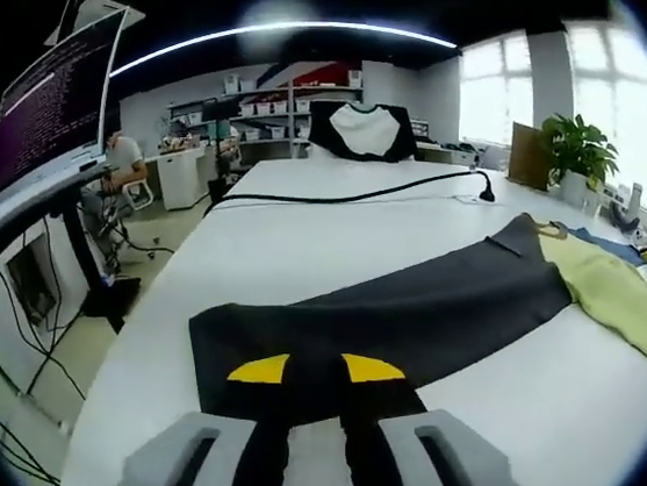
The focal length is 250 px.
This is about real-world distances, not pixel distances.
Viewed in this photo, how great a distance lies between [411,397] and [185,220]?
290.4 centimetres

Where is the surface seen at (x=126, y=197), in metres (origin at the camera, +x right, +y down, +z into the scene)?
(-1.501, -0.361, 1.389)

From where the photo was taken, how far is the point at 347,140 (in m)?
0.94

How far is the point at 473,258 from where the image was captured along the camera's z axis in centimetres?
21.8

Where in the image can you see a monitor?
(55, 100)

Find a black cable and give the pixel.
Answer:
(335, 199)

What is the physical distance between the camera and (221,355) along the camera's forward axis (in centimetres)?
11.8

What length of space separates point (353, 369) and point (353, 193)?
363mm

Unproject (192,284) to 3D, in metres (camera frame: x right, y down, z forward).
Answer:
(-0.110, 0.034, 0.182)

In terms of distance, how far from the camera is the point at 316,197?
15.87 inches

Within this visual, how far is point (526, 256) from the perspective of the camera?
216 millimetres

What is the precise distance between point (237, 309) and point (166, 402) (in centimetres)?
7.9

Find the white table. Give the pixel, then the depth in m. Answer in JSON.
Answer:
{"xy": [287, 251], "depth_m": 0.234}

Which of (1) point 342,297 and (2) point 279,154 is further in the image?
(2) point 279,154

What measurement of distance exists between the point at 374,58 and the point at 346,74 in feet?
2.43

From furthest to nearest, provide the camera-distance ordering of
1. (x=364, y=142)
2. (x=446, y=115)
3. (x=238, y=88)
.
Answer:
(x=238, y=88) > (x=446, y=115) > (x=364, y=142)

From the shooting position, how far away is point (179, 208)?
2.82 metres

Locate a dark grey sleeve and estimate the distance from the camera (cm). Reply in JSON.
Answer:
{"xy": [426, 302], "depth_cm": 15.6}

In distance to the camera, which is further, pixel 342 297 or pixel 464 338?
pixel 342 297

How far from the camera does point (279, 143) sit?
179.62 inches

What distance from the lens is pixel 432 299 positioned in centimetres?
16.0
